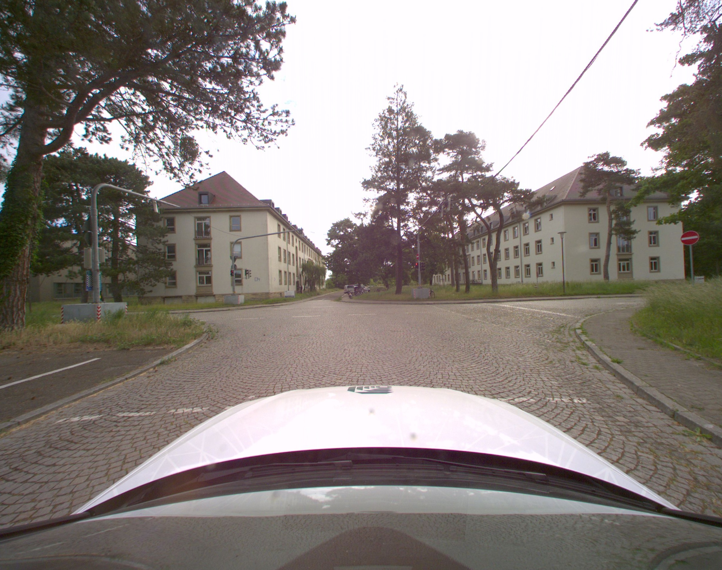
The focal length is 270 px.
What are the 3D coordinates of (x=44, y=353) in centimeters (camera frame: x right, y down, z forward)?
(-769, 167, 647)

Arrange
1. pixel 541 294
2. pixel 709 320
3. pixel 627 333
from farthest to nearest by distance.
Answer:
pixel 541 294, pixel 627 333, pixel 709 320

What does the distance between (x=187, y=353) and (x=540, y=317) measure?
12538 millimetres

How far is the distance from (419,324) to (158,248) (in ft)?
125

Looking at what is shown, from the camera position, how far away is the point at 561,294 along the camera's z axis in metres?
23.0

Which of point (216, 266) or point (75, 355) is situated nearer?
point (75, 355)

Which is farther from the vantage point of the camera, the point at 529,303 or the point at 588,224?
the point at 588,224

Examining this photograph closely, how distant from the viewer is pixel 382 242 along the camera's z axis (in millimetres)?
27963

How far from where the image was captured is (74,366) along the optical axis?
5506 mm

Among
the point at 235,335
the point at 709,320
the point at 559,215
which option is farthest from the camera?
the point at 559,215

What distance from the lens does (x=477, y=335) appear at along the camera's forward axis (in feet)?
25.6

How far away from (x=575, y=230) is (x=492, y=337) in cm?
3937

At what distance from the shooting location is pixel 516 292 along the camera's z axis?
2348cm

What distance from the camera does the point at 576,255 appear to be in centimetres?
3669

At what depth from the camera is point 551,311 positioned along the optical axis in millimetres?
13267

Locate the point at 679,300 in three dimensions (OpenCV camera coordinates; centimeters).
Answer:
(753, 40, 649)

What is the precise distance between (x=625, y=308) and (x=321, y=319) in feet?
47.4

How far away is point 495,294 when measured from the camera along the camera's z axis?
925 inches

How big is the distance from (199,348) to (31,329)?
586 centimetres

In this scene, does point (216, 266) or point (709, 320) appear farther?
point (216, 266)

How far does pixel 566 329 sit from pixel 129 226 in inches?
1522

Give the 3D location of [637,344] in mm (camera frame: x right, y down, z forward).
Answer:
(6053, 1348, 6020)

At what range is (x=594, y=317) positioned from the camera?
33.5 ft
